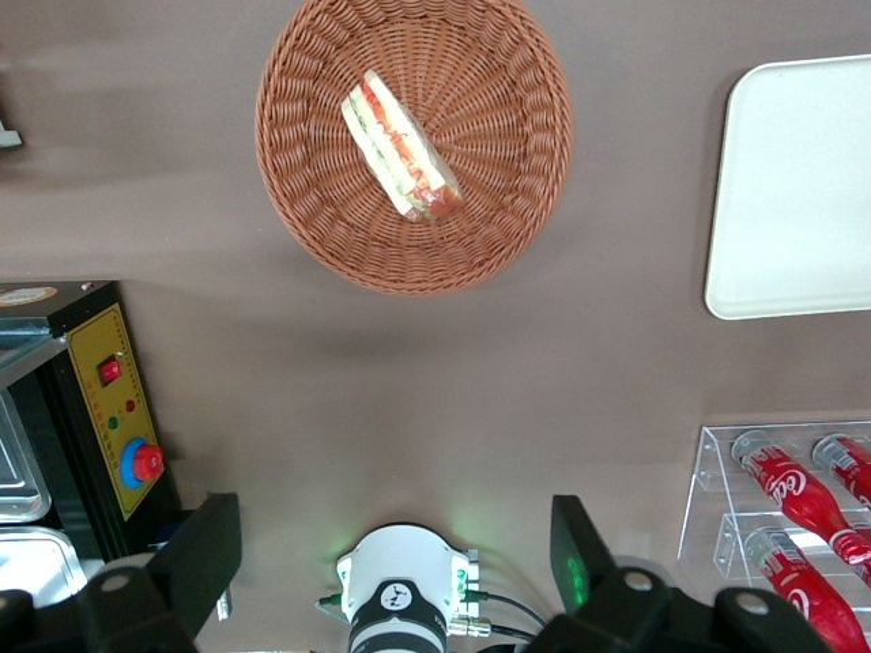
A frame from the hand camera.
What does the sandwich near (399, 150) measure across? (Unit: centimetres) Reply in plain English.
5.3 cm, roughly.
Camera-wise, the sandwich near (399, 150) or the round reddish-brown wicker basket near (313, 203), which is closer? Reply in plain English.
The closer one is the sandwich.
Range to the black control box near (117, 422)? (Unit: centimetres) Reply in plain English.
I'd estimate 58.3 cm.
the depth at the cream tray near (803, 192)? (Unit: centimetres) Reply in plain English.
About 55.7 cm from the camera.
